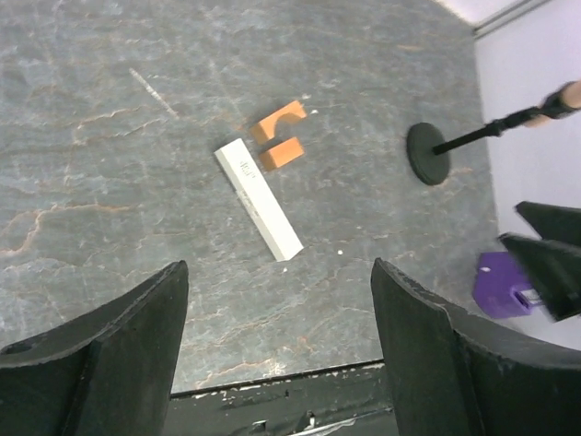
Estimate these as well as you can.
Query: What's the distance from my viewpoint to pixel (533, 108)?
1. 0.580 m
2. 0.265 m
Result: 1. 0.580 m
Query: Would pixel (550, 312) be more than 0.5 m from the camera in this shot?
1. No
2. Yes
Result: 1. No
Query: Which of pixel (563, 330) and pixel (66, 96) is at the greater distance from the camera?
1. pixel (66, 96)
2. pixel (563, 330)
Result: 2. pixel (563, 330)
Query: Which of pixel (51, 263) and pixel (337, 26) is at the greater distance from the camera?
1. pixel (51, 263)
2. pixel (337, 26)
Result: 2. pixel (337, 26)
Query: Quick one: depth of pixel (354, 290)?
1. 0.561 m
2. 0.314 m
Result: 1. 0.561 m
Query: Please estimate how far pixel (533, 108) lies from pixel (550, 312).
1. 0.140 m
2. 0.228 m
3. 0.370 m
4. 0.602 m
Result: 3. 0.370 m
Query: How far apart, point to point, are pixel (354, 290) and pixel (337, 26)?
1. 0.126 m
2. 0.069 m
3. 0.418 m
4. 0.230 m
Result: 3. 0.418 m
